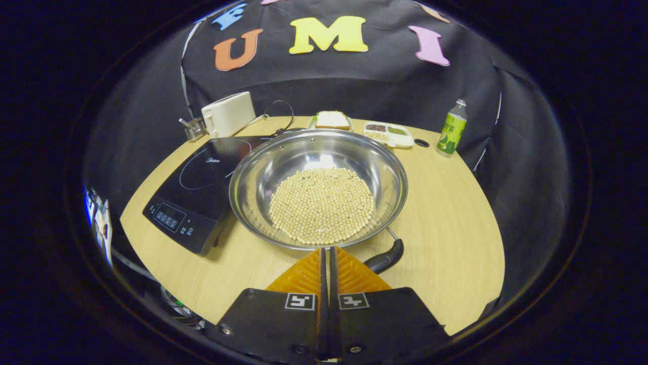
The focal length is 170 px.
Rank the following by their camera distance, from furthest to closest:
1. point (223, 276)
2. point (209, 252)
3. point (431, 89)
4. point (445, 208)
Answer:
point (431, 89) > point (445, 208) > point (209, 252) > point (223, 276)

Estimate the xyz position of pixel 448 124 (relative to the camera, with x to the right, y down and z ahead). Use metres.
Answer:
(0.358, -0.206, 0.336)

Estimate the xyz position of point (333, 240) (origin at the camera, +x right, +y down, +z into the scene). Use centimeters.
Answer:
(1.3, 8.8, 22.9)

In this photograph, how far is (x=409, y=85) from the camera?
0.535 meters

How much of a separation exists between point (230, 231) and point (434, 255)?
0.356 m

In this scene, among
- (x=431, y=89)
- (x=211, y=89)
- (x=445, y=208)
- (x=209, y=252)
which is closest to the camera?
(x=209, y=252)

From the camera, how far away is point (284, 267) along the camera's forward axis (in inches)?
8.15

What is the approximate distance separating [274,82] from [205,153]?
0.563m

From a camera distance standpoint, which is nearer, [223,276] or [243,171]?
[223,276]

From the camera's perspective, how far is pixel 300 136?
34.3 cm

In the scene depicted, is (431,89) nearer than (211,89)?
Yes

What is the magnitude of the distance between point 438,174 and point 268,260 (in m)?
0.431

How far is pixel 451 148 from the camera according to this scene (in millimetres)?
373

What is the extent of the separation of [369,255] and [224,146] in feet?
1.494

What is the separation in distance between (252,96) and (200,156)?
56.6cm

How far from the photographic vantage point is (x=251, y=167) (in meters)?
0.290

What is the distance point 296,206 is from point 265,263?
4.87 inches

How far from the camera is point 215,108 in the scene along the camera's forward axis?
1.333 feet

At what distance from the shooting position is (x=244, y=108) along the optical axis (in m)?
0.558

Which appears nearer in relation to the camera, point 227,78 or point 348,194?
point 348,194

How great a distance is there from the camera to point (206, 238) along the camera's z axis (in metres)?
0.184

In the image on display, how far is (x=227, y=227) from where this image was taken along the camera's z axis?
0.845 ft

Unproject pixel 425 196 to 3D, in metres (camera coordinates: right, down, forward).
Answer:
(0.211, 0.022, 0.296)
